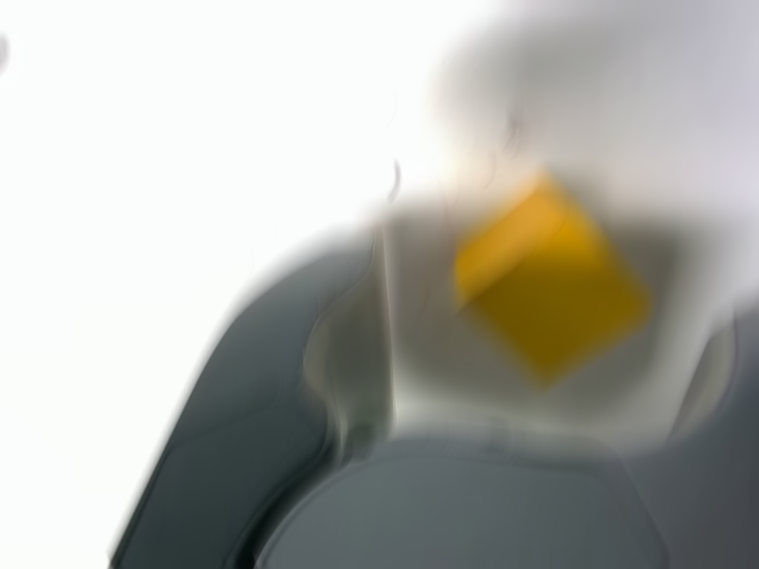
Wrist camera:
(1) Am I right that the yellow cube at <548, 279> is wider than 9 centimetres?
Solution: no
